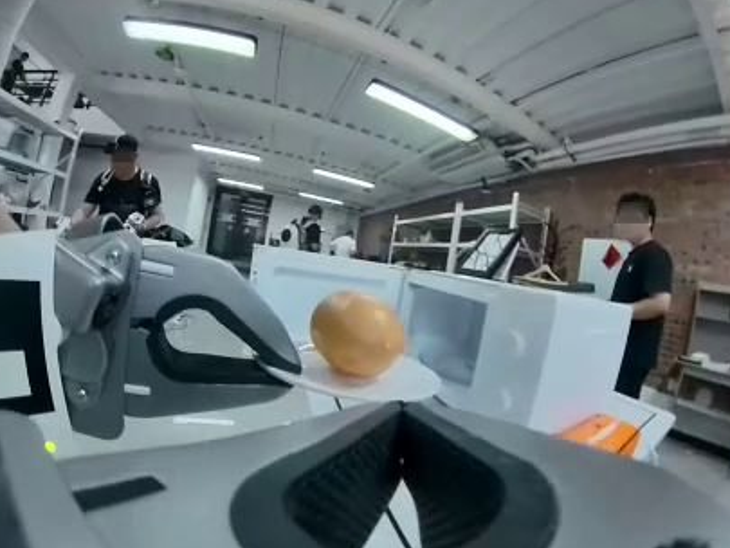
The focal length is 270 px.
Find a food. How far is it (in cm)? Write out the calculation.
Pixel: (357, 332)
Opposite edges: (329, 295), (385, 370)
Apparent span = √((385 − 329)² + (370 − 295)²) = 94 px
Real span ≈ 6.2 cm
Distance = focal length × real span / apparent span = 270 × 6.2 / 94 = 17.8 cm
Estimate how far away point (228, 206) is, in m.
4.273
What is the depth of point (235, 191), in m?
4.298
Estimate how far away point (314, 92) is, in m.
2.708
